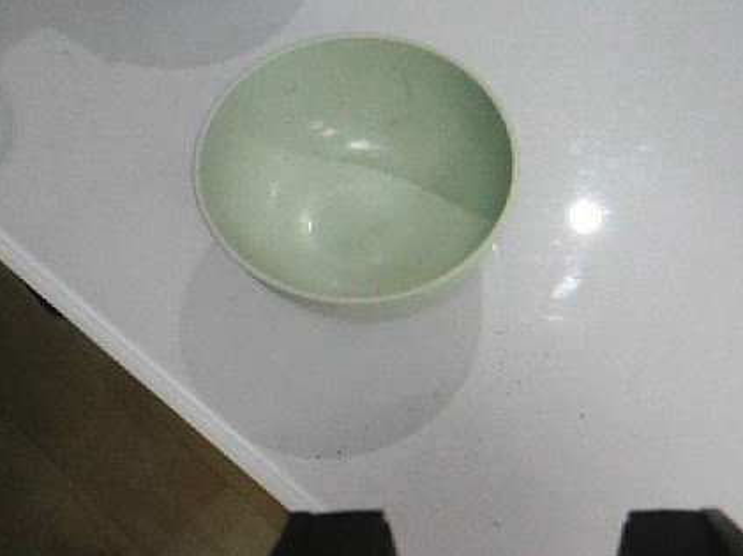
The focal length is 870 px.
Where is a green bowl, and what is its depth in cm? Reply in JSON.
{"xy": [353, 159], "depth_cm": 41.7}
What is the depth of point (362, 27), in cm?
46.2
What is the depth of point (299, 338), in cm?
39.0
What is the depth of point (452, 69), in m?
0.38
